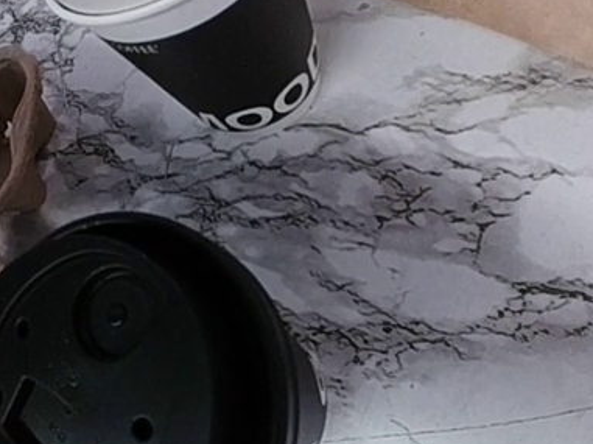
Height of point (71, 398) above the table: 0.12 metres
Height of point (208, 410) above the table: 0.12 metres
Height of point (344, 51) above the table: 0.00 metres
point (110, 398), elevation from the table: 0.12 metres
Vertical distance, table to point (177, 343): 0.12 metres
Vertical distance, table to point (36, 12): 0.00 metres
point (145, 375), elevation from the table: 0.12 metres
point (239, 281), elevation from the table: 0.11 metres
